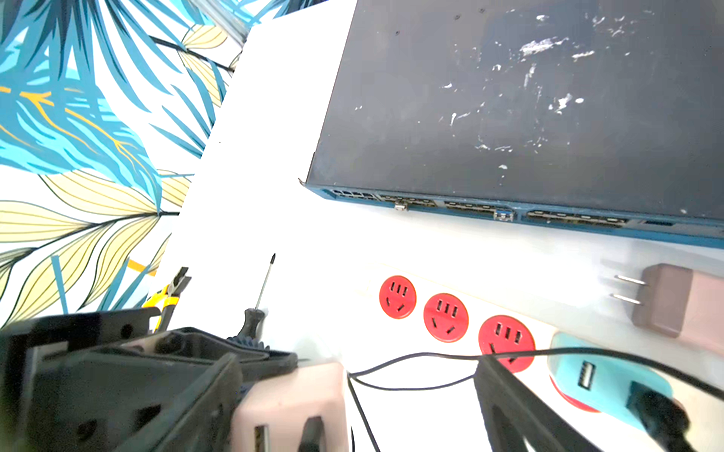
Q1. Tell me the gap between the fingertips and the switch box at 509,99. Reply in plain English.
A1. Straight-line range from the fingertips to the switch box at 509,99: 0.236 m.

